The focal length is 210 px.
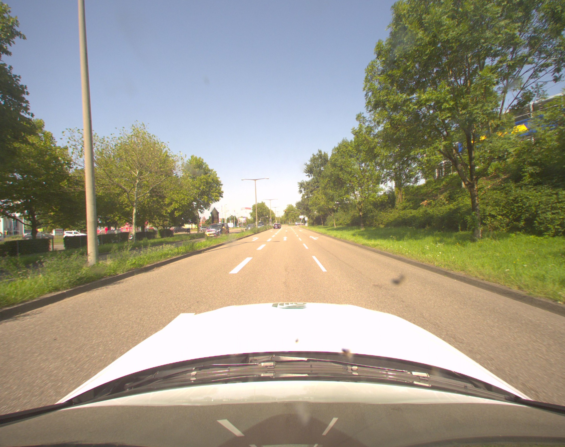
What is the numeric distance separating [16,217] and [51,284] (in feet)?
89.1

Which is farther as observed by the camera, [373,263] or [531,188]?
[531,188]

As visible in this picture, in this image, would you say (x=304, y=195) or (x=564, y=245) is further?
(x=304, y=195)

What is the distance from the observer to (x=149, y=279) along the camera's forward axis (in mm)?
6234

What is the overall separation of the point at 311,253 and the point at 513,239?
8463 mm

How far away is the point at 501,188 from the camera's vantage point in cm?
1371

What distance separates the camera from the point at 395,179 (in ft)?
36.8

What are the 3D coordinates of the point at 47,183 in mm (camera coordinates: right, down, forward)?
(-22435, -3546, 19837)

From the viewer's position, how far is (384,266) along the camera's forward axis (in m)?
7.06

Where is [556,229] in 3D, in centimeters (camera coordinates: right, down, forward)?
(1060, 28, 830)

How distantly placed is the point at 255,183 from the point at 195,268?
34420 mm

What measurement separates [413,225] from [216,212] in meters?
35.9

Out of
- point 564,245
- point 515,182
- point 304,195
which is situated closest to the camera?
point 564,245

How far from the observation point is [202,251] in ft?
39.1

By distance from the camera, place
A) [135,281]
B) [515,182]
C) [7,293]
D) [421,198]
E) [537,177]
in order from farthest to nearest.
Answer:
[421,198]
[515,182]
[537,177]
[135,281]
[7,293]

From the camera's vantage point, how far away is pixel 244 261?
863 cm

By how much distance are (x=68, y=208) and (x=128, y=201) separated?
25.5 feet

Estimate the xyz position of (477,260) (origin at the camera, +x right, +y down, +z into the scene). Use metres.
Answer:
(5.25, 1.04, 5.82)

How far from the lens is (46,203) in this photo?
19100 millimetres

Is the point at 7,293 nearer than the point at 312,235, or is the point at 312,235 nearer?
the point at 7,293

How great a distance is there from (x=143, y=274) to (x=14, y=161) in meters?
8.38

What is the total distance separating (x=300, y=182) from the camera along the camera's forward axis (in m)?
59.4

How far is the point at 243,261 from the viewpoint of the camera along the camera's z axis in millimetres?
8745
